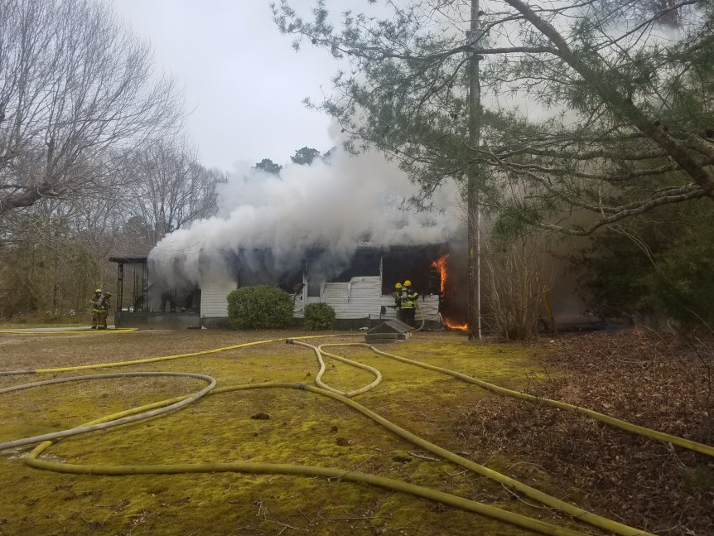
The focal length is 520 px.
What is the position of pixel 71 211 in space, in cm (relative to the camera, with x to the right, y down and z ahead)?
(-570, -112, 1052)

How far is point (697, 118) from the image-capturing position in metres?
3.35

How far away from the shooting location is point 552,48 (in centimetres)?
347

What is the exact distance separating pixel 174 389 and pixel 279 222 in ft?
33.3

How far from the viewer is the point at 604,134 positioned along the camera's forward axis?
3690mm

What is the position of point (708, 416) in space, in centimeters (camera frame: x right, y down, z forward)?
(221, 93, 327)

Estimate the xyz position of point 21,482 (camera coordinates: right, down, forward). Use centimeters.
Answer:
(-210, 135, 329)

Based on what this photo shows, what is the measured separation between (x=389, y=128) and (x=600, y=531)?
3322 millimetres

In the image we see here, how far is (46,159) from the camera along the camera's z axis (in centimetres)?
1031

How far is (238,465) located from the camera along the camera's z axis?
3.34m

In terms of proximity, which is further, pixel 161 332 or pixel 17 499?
pixel 161 332

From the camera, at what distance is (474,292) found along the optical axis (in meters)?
11.9

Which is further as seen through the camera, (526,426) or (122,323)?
(122,323)

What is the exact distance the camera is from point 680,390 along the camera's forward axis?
15.5 ft

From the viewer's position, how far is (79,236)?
11243mm

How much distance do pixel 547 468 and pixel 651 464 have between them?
0.62 meters

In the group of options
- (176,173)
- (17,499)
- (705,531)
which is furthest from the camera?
(176,173)

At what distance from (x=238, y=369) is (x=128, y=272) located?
16104mm

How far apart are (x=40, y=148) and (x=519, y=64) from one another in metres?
9.56

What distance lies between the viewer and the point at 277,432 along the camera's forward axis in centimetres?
424

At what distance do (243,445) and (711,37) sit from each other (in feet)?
13.1

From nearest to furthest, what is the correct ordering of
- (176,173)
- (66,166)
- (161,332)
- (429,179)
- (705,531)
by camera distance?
(705,531) → (429,179) → (66,166) → (161,332) → (176,173)

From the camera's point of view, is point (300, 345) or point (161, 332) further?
point (161, 332)
